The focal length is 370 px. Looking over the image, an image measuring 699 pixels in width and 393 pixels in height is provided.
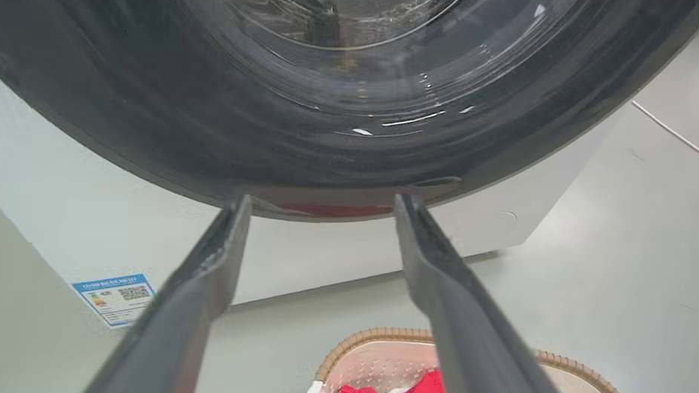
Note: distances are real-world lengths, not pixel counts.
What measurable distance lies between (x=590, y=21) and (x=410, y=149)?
17.1cm

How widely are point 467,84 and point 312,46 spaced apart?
0.452 ft

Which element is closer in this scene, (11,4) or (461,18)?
(11,4)

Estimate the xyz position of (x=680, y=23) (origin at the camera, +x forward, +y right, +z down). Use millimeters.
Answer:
(300, 268, -140)

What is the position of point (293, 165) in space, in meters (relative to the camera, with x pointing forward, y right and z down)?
(0.287, -0.044, -0.024)

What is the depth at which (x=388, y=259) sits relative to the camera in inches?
20.05

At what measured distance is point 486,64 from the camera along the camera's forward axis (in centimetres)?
31.9

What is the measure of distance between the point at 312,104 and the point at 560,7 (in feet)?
0.693

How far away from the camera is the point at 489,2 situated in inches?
12.07

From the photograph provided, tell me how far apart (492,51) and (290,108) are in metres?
0.180

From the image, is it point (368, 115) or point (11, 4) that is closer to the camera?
point (11, 4)

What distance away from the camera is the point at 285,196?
0.972 ft

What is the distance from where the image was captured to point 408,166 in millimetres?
324

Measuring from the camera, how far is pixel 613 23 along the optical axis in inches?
11.62

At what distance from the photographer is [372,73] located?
0.301 meters

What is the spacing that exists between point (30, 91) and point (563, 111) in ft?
1.316

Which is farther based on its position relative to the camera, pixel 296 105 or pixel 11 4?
pixel 296 105

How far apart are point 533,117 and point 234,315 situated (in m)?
0.435

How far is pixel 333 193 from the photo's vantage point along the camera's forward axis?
31.1cm

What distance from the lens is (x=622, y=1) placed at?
0.285m

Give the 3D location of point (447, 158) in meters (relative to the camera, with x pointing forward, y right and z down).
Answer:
(0.333, 0.087, -0.034)
